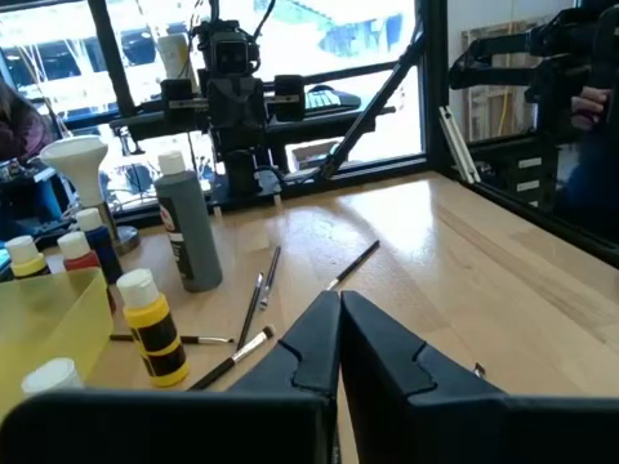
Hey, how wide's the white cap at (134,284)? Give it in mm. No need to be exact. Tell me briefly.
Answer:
The white cap at (134,284) measures 26 millimeters across.
